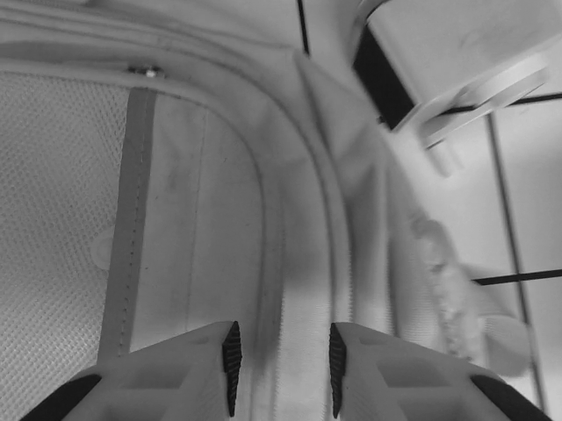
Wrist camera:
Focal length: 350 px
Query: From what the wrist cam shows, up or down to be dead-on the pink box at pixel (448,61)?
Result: Up, in the camera frame.
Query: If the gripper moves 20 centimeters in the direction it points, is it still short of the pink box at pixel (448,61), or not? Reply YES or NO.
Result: NO.
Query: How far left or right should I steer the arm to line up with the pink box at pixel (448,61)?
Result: My estimate is 7.2 centimeters right.
